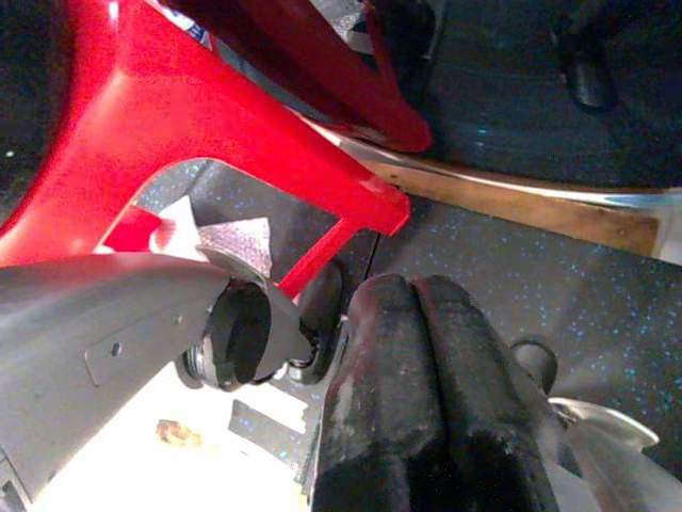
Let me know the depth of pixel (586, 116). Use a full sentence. Measured from the camera, pixel (586, 116) is 56.6cm away.
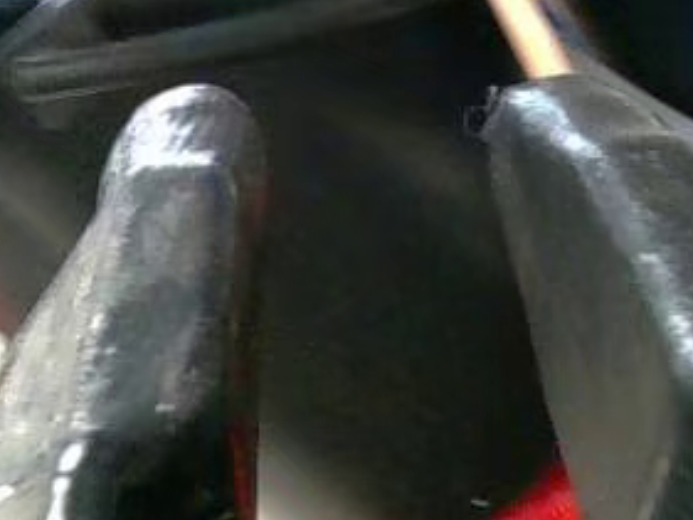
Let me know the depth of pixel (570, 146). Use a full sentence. Measured from the camera, pixel (570, 146) is 7.8cm away.
